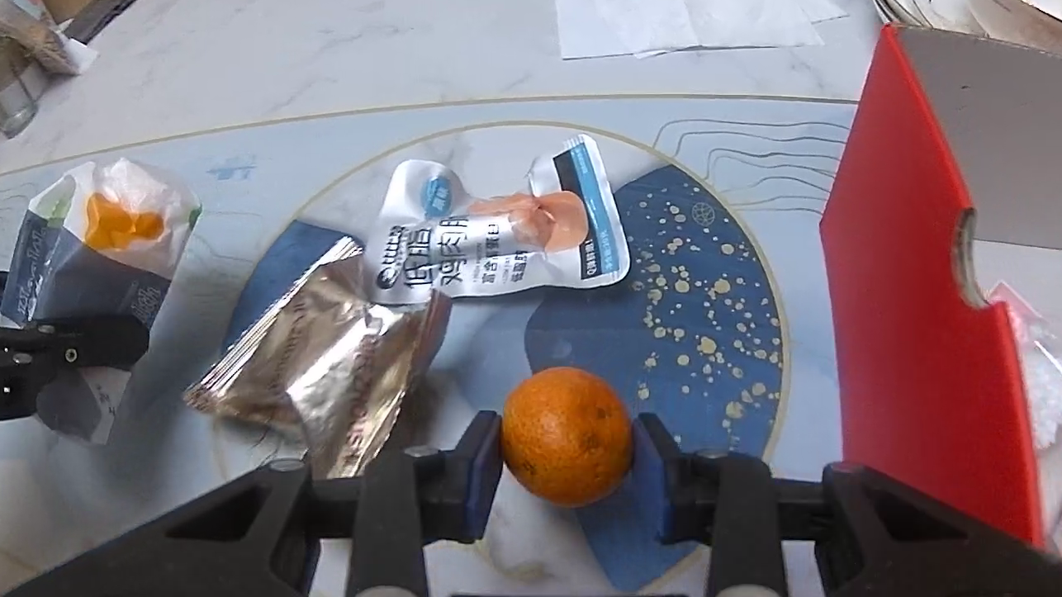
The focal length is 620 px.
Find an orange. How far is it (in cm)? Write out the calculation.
Position in the image: (566, 443)
Opposite edges: (566, 367), (566, 507)
Size in the image = 507 - 367 = 140 px
True size ≈ 3.3 cm
Distance = focal length × true size / size in the image = 620 × 3.3 / 140 = 14.6 cm
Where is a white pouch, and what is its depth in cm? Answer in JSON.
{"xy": [452, 242], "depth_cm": 25.5}
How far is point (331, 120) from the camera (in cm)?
33.9
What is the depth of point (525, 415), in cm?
13.8
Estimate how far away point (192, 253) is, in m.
0.29
